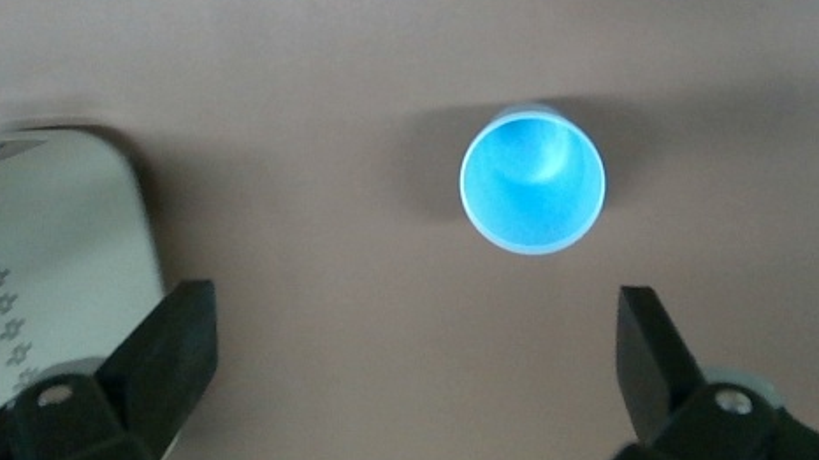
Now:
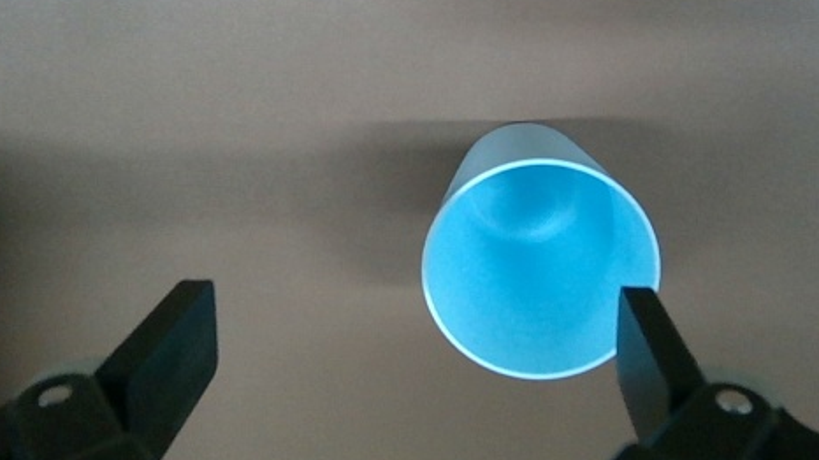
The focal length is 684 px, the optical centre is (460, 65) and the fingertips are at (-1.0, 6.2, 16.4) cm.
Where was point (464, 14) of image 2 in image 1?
[479, 33]
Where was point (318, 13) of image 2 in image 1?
[384, 40]
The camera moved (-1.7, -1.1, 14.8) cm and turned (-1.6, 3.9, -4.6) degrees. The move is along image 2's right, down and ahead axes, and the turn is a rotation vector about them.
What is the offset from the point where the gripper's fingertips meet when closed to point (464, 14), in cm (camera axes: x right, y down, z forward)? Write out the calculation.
In image 1: (479, 33)
Lens distortion: small
Without the rotation = (479, 33) rotated by (1.6, -3.9, 4.6) degrees = (436, 14)
Parallax in x = 436 - 464 = -28 px
Pixels from centre = 436 - 460 = -24 px
Depth = (focal length · move right - pixels from centre · move ahead) / parallax = (684 · (-1.7) - (-24) · 14.8) / (-28) = (-1162.8 - (-355.2)) / (-28) = -807.6 / (-28) = 28.8 cm
Right of the camera = (x - centre x) · depth / focal length = (464 - 460) · 28.8 / 684 = 0.2 cm
Down from the camera = (y - centre y) · depth / focal length = (14 - 65) · 28.8 / 684 = -2.1 cm
Offset = (right, down, depth) - fingertips = (0.2, -2.1, 28.8) - (-1.0, 6.2, 16.4) = (1.2, -8.3, 12.4) cm
If I closed now, would that point be between the fingertips? no
